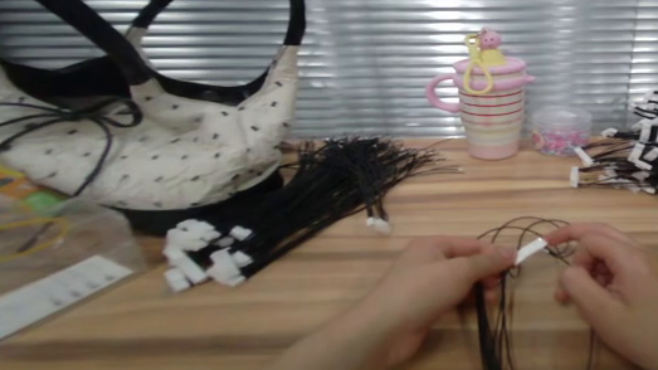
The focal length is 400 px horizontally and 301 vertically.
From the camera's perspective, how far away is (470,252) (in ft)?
1.05

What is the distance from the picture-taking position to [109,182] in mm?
501

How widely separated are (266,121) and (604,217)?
368 millimetres

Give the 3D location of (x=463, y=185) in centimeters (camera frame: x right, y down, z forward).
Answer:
(13.7, 1.3, 47.3)

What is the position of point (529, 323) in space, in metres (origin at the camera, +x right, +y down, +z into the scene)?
(0.132, 0.132, 0.301)

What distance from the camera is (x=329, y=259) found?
1.397 ft

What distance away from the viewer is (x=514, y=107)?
0.46 metres

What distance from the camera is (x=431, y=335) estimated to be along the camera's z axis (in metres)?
0.32

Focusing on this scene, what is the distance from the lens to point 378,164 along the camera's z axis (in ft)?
1.81

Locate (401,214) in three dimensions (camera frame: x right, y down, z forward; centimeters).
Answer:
(6.7, 4.3, 45.2)

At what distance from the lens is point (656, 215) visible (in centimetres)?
34.2

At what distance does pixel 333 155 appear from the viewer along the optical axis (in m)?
0.58

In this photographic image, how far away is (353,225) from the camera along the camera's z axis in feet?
1.50
